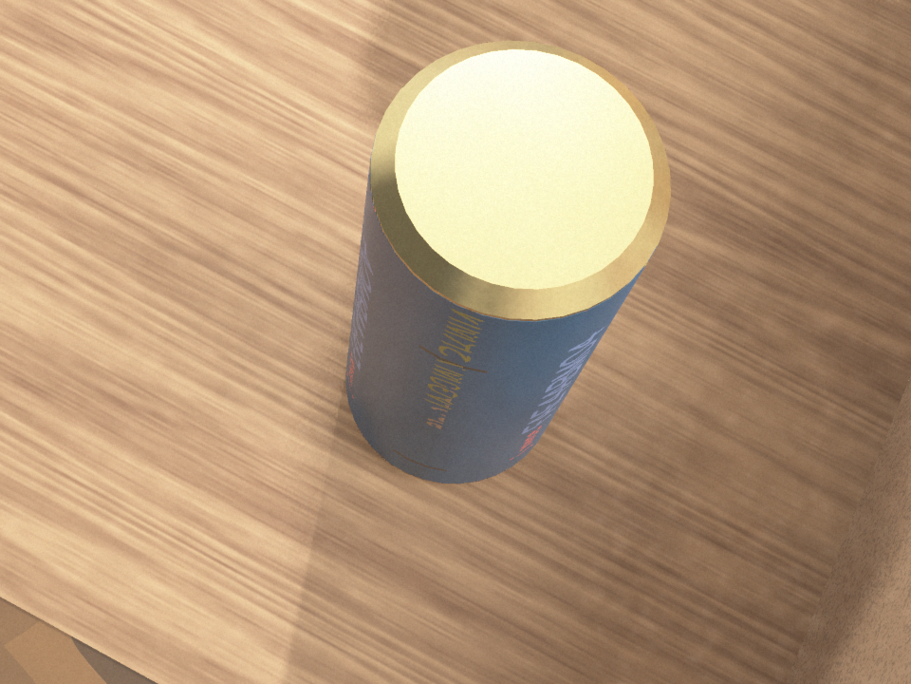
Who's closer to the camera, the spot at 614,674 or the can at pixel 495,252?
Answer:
The can at pixel 495,252
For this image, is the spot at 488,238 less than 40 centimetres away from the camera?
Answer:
Yes
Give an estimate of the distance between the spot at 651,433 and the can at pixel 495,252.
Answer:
About 14.6 centimetres
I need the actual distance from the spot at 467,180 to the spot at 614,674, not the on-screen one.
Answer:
About 15.9 centimetres
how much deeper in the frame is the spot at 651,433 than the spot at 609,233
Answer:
About 13.1 centimetres
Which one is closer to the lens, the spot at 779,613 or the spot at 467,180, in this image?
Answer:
The spot at 467,180
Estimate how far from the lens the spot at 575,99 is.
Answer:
About 27.0 centimetres
